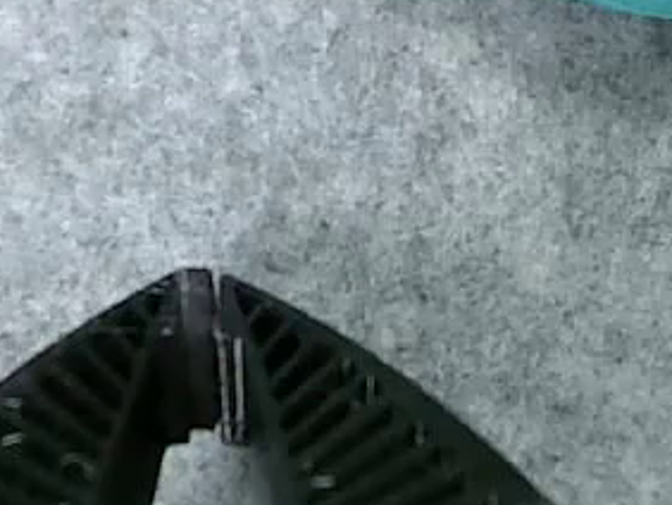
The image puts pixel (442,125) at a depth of 146mm.
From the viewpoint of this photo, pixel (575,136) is 146mm away.
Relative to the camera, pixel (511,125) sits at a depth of 146mm.
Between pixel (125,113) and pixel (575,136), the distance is 60mm.
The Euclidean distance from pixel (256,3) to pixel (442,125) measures 30mm.
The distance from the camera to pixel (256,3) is 145mm.
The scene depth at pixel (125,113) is 143mm.
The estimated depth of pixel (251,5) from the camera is 145mm.
